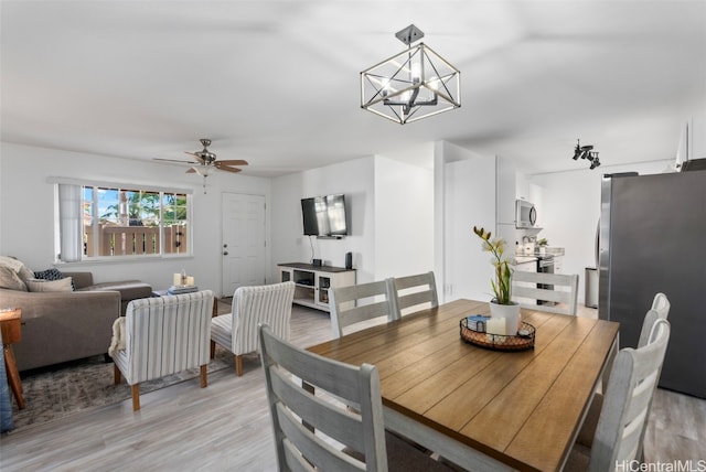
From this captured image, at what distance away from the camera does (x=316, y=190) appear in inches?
237

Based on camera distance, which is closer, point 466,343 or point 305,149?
point 466,343

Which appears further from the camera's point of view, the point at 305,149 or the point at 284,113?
the point at 305,149

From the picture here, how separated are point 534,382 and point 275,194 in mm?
6425

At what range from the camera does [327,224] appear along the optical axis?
5617mm

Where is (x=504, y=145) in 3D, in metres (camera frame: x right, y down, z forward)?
(1.99, -1.19, 4.30)

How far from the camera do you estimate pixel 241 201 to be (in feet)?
21.6

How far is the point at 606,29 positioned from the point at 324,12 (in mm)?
1569

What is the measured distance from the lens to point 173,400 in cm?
250

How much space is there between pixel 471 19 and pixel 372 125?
73.0 inches

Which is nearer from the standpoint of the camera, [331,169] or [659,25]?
[659,25]

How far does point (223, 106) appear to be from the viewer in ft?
9.96

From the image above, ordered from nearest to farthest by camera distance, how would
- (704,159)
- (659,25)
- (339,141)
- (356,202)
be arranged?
(659,25) → (704,159) → (339,141) → (356,202)

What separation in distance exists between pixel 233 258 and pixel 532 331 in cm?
590

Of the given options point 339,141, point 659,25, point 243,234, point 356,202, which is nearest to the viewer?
point 659,25

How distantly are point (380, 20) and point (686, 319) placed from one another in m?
3.11

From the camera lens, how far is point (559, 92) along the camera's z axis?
267 cm

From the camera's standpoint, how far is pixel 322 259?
591 cm

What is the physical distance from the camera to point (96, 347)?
10.2 feet

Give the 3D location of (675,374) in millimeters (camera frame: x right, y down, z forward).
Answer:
(2523, 1082, 2562)

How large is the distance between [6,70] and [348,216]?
13.1 feet

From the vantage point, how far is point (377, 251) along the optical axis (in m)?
5.01

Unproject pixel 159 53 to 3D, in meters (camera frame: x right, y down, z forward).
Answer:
(-1.26, -1.19, 2.13)
